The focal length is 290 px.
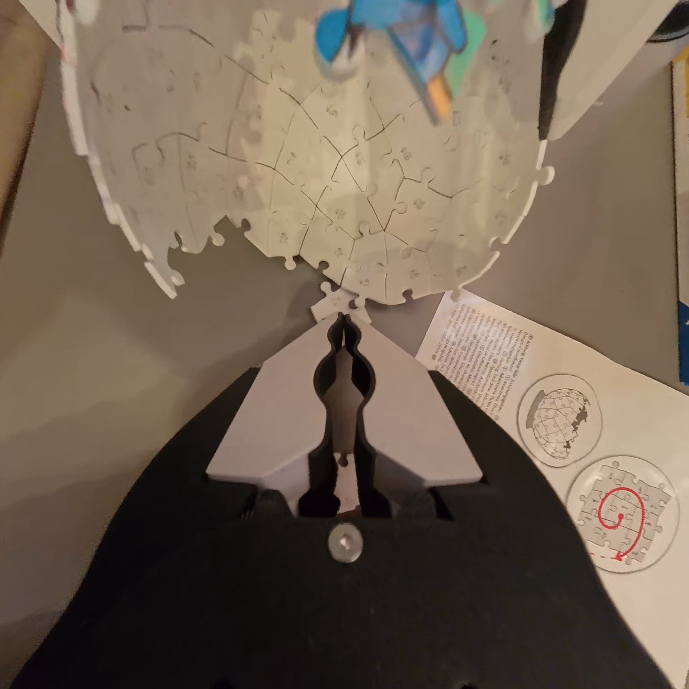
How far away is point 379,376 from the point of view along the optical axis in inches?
3.67

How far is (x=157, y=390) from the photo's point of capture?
15.2 cm

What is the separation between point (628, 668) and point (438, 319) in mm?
134

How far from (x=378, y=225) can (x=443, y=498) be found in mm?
127

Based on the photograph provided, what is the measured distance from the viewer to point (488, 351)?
161 mm

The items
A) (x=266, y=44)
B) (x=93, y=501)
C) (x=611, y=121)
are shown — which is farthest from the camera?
(x=611, y=121)

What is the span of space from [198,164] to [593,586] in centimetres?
15.6

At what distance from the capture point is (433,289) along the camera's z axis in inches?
5.37

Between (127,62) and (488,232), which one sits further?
(488,232)

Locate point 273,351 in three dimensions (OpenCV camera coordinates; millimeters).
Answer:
(-38, 4, 155)

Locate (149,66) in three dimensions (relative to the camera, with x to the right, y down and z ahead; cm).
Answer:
(-5.1, -7.2, 7.5)

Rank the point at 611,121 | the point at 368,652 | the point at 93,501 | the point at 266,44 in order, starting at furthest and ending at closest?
the point at 611,121
the point at 93,501
the point at 266,44
the point at 368,652

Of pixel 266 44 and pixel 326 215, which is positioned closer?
pixel 266 44

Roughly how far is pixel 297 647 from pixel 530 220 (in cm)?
20.2

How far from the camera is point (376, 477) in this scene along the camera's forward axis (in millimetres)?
73

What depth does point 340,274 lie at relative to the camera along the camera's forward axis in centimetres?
15.4

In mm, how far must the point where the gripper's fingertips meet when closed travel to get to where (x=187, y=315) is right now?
84

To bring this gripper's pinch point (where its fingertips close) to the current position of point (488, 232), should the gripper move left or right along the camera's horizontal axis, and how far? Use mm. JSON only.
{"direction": "right", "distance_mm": 58}

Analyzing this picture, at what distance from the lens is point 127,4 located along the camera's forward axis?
0.201 feet

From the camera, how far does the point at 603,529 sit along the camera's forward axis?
15.9 cm

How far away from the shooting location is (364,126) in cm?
12.9

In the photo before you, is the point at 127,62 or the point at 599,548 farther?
the point at 599,548

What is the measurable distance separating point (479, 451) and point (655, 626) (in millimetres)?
209

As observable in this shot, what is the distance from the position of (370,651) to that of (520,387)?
15.4 cm

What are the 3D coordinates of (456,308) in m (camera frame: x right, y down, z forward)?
(0.062, -0.020, 0.161)

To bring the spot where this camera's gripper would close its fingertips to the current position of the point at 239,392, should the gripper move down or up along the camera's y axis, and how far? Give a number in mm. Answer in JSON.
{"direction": "down", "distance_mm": 29}

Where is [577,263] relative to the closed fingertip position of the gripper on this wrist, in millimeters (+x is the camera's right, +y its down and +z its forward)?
(132, -31, 12)
